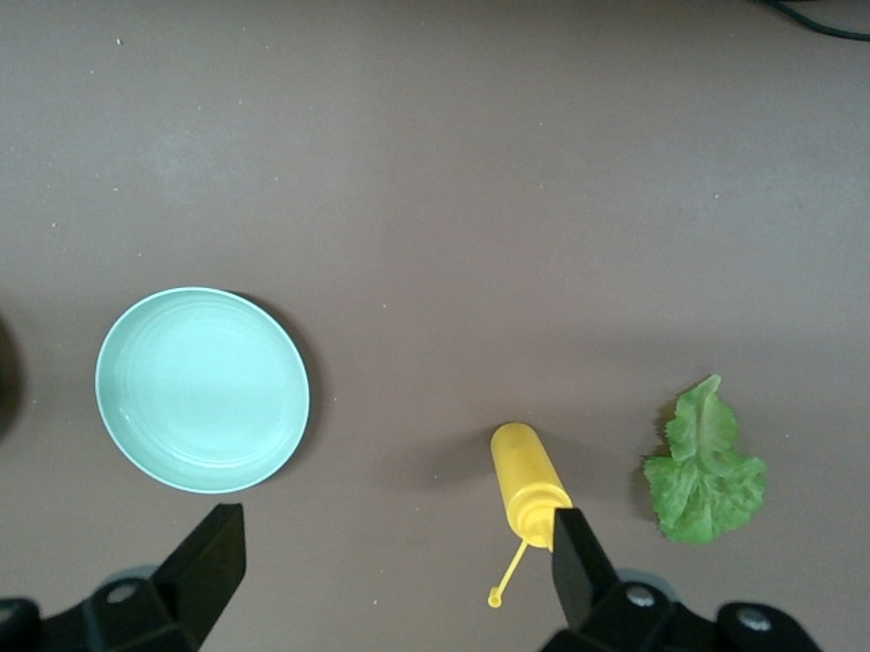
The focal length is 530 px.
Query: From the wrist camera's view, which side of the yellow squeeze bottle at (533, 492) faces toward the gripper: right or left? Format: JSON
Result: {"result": "left"}
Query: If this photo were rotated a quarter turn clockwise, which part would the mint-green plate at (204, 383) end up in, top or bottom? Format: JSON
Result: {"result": "top"}
